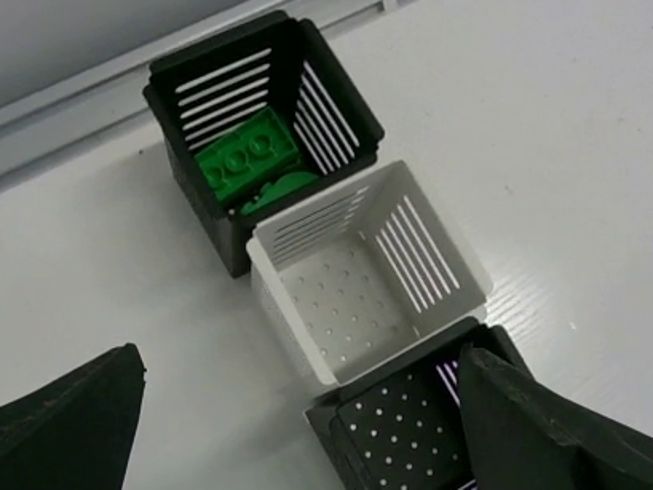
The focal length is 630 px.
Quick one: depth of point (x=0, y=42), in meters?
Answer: 0.358m, roughly.
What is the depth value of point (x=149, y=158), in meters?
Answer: Point (x=149, y=158) sits about 0.378m away.
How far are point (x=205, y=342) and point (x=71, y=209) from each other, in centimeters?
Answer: 11.0cm
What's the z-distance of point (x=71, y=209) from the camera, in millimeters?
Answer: It's 363mm away.
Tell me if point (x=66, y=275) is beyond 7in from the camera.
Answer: Yes
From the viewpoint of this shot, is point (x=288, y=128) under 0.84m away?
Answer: Yes
